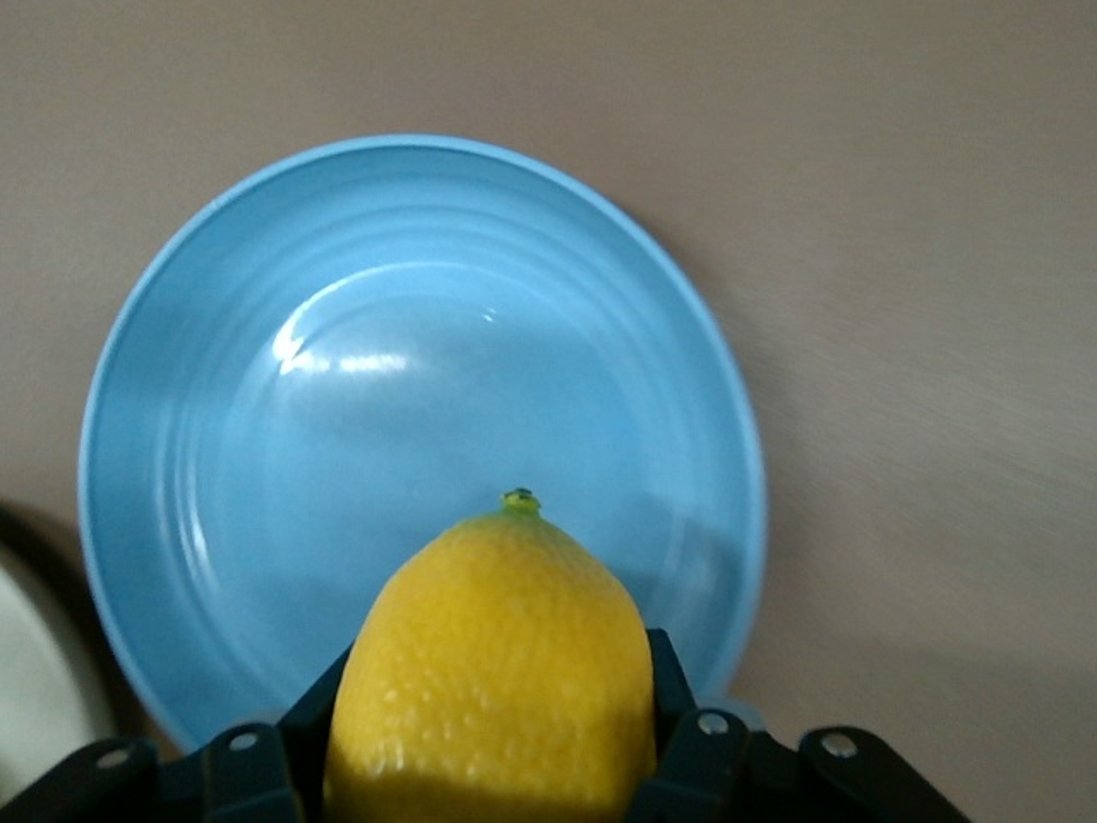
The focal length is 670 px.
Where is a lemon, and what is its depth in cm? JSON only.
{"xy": [492, 698], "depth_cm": 10.4}
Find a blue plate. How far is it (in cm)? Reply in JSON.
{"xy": [401, 330], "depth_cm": 19.7}
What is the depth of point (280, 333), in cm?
20.2
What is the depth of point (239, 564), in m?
0.208
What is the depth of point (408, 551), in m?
0.198
